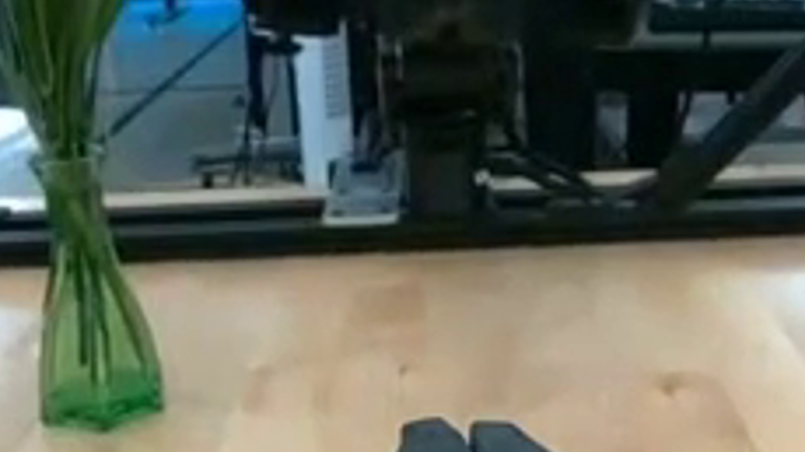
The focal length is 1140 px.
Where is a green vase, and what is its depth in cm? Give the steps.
Pixel: (99, 355)
Endpoints: (94, 159), (102, 428)
Span in the image = √((102 - 94)² + (428 - 159)²) = 269 px
Physical span ≈ 12.8 cm
Distance = focal length · physical span / span in the image = 1140 · 12.8 / 269 = 54.2 cm
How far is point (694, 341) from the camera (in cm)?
60.0
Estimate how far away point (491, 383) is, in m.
0.568
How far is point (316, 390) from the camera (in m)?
0.571
